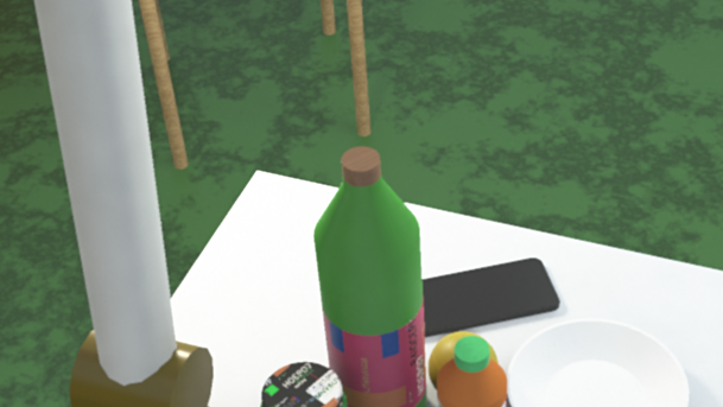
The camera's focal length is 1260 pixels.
Is the plate located at (597, 388) nearer than 200 centimeters to the camera or not?
Options: No | Yes
Answer: Yes
Is the bottle located at (373, 303) nearer than 50 centimeters to the camera or not?
Options: Yes | No
Answer: No
Is point (235, 267) nearer than 200 centimeters to the camera or not?
Options: No | Yes
Answer: Yes
Is point (469, 377) nearer than 200 centimeters to the camera or not?
Options: No | Yes
Answer: Yes
Is point (129, 56) nearer than 60 centimeters to the camera or not?
Options: No | Yes
Answer: No
Is point (21, 107) nearer than 170 centimeters to the camera or not?
Options: No | Yes
Answer: No
